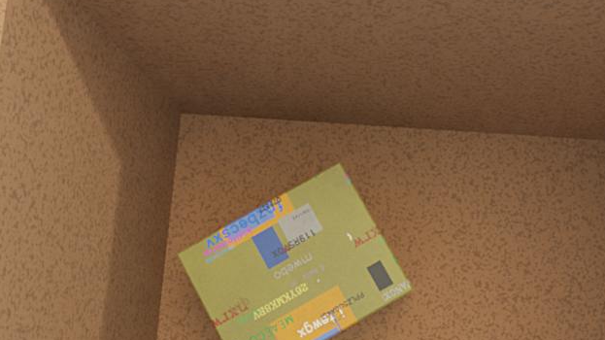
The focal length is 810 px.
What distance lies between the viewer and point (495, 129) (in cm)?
43.8

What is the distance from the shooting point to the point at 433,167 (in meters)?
0.447

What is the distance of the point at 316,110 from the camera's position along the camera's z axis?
16.93 inches

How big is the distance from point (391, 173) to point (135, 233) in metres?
0.144

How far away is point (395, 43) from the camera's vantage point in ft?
1.033

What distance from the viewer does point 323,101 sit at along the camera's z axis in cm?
41.1

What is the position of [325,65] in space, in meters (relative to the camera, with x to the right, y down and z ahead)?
(0.010, -0.045, 0.351)

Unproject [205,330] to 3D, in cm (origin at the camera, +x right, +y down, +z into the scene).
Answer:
(-5.3, 8.7, 44.1)

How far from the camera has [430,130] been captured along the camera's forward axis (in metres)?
0.450

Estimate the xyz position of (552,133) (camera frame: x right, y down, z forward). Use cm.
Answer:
(13.5, -2.0, 43.6)

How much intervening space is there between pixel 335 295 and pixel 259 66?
4.27 inches

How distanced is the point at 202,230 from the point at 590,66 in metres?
0.226

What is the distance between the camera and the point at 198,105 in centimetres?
44.2

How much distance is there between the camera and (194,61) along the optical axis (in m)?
0.362

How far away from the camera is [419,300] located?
17.11 inches
